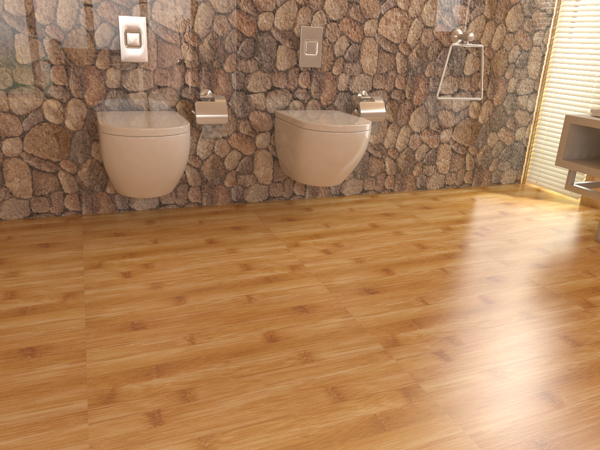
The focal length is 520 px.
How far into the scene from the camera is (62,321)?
1.63 m

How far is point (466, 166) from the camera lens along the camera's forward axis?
3346 mm

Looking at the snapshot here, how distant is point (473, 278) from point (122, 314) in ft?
4.37

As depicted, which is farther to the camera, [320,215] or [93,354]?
[320,215]

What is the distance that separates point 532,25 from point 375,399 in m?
2.77

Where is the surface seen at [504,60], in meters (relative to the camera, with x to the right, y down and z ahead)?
(1.26, -1.01, 3.19)

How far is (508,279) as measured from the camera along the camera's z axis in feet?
6.84

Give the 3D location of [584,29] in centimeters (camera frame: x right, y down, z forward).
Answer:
(169, -117, 310)

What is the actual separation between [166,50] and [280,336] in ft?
5.07

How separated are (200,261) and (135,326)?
1.74ft

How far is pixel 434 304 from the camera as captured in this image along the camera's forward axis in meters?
1.86

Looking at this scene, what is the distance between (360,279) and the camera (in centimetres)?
203

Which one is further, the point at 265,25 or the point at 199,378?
the point at 265,25

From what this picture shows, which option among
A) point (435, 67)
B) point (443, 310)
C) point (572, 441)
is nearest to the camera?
point (572, 441)

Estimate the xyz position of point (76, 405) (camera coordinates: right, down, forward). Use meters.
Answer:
(-0.55, 0.44, 1.27)

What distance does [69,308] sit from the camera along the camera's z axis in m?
1.71

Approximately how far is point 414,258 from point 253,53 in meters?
1.29

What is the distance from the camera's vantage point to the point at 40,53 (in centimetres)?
226

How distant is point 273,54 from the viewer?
104 inches

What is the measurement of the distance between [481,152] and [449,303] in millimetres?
1783

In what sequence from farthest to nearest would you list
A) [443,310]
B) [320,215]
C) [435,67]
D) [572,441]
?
[435,67], [320,215], [443,310], [572,441]

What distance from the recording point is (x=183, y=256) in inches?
84.6

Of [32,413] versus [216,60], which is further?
[216,60]
